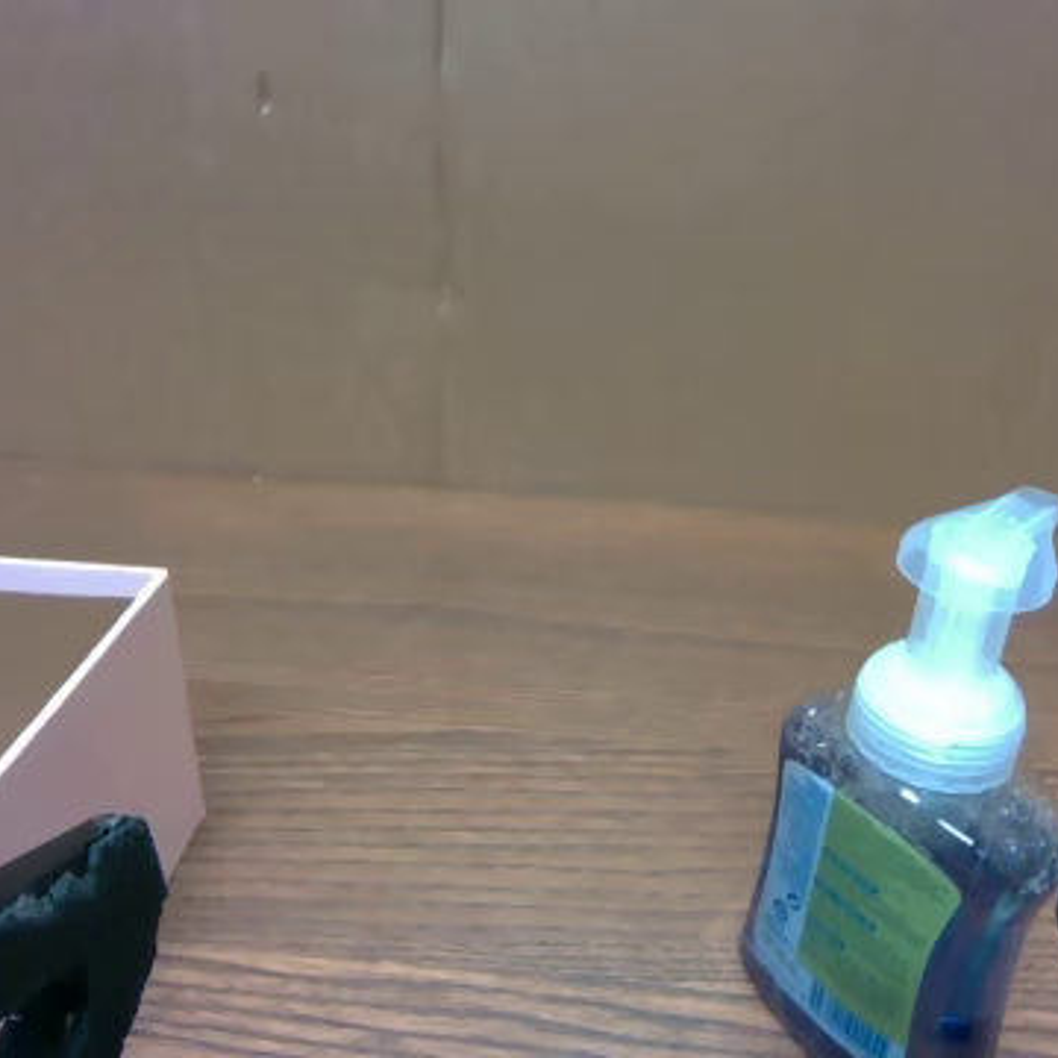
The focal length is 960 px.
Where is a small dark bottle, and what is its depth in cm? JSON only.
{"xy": [915, 862], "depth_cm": 23.3}
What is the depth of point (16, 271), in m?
0.576
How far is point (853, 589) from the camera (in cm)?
54.3
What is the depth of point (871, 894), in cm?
24.5
